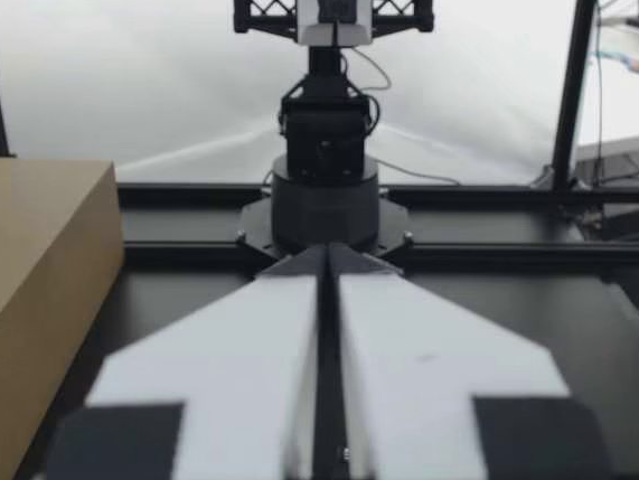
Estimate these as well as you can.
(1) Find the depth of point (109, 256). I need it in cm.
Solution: 74 cm or so.
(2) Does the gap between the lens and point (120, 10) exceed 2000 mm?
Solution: No
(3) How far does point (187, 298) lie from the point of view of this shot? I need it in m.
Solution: The depth is 0.74 m.
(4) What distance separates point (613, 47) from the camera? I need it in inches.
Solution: Depth: 63 in.
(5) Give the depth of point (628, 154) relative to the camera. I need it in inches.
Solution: About 45 in from the camera.
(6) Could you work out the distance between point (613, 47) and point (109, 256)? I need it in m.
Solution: Looks like 1.32 m.
